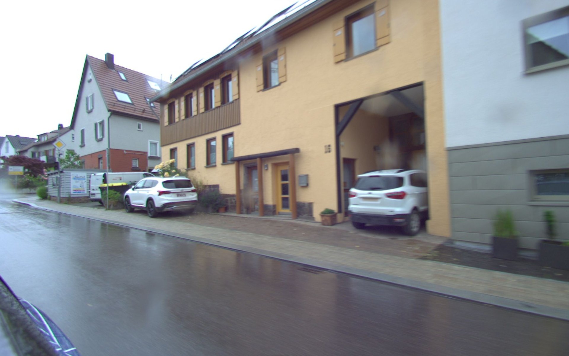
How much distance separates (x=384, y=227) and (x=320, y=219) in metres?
2.35

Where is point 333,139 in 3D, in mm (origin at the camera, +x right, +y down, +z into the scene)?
(1728, -1185, 9593)

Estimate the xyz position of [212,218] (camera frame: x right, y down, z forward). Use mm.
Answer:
(-2670, 1598, 11633)

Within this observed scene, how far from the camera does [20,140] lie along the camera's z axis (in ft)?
196

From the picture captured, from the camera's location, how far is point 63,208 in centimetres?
1813

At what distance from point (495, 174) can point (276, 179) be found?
23.7ft

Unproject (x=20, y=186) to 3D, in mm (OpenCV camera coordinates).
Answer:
(-31777, 1098, 36118)

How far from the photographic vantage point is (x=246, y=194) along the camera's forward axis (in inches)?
500

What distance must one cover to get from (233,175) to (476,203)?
9.36 metres

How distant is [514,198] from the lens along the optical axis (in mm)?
5846

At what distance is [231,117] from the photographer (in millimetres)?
13365

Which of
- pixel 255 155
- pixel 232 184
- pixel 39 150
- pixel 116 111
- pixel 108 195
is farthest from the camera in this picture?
pixel 39 150

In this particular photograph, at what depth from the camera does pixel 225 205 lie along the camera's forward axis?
13.5 m

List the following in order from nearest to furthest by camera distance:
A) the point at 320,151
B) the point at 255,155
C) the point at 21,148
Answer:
the point at 320,151 < the point at 255,155 < the point at 21,148

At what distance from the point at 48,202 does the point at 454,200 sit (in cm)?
2609

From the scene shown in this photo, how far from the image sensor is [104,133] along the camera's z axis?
2422 centimetres

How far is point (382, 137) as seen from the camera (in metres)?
11.8

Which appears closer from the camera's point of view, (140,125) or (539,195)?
(539,195)

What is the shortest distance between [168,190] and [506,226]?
1095cm

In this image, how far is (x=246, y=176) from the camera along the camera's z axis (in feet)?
41.8

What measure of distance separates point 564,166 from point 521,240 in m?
1.51

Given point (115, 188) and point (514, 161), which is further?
point (115, 188)
